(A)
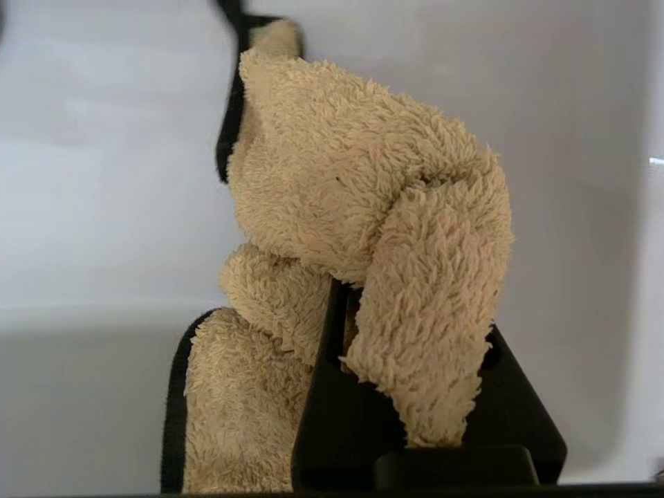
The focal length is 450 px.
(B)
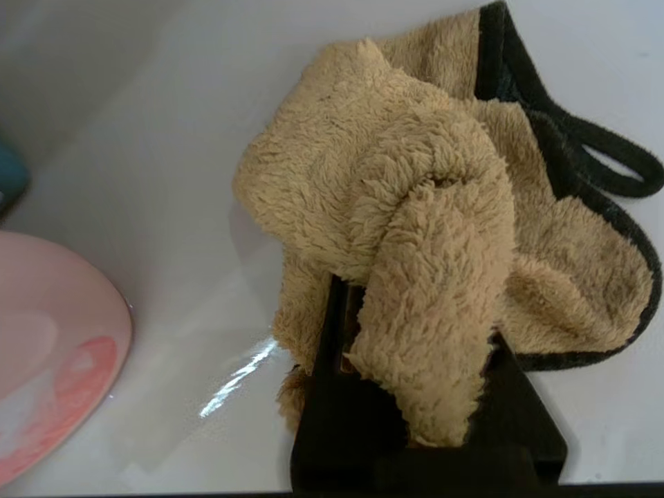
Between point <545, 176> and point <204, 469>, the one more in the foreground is point <545, 176>.
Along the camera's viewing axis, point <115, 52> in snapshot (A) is 23.5 cm out.
